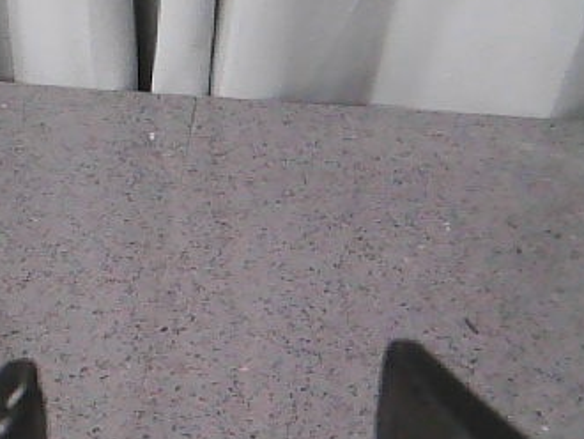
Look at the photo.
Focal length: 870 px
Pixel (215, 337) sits 18 in from the camera.
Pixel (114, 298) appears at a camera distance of 18 in.
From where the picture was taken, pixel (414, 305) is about 19 in away.
